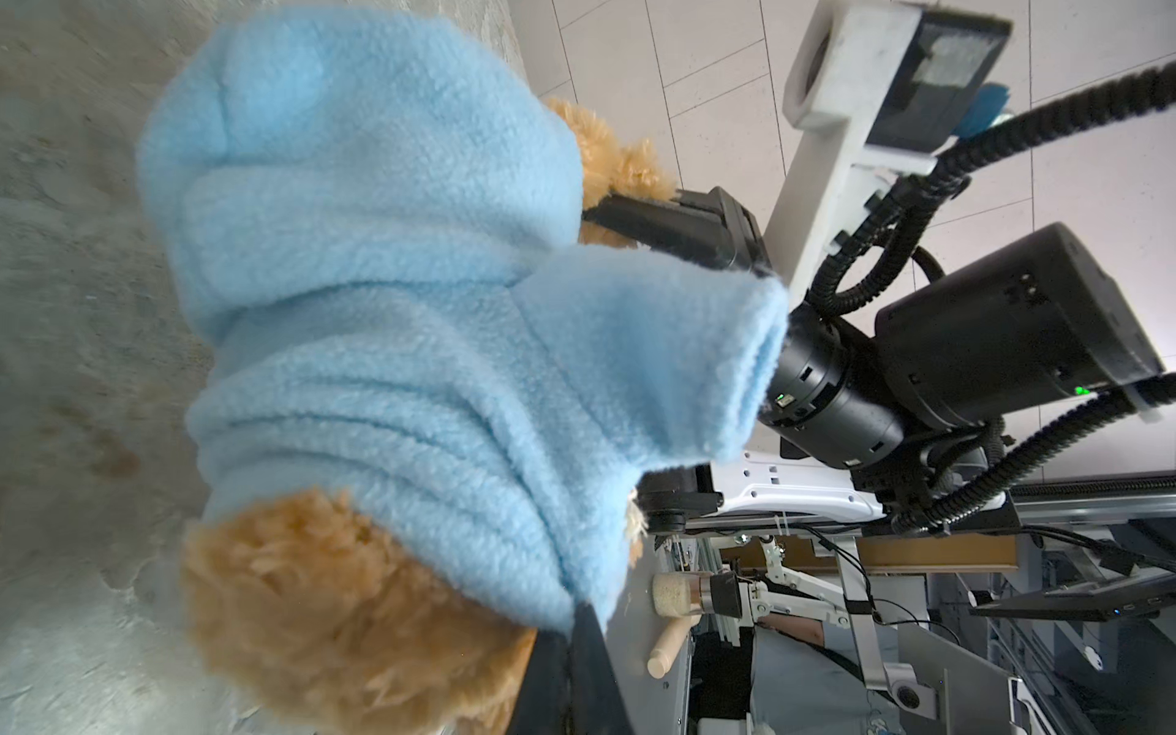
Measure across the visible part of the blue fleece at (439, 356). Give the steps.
True size ≈ 13.0 cm
Endpoints: (146, 130), (626, 501)
Size in the image = sqrt((626 - 146)^2 + (501 - 130)^2) = 607 px
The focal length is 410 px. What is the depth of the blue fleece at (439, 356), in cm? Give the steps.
Distance from the camera = focal length * true size / size in the image = 410 * 13.0 / 607 = 8.8 cm
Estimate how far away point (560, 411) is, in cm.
8.3
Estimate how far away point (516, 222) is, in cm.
10.5
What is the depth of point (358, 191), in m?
0.09
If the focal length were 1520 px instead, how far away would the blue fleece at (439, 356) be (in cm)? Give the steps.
Distance from the camera = focal length * true size / size in the image = 1520 * 13.0 / 607 = 32.6 cm
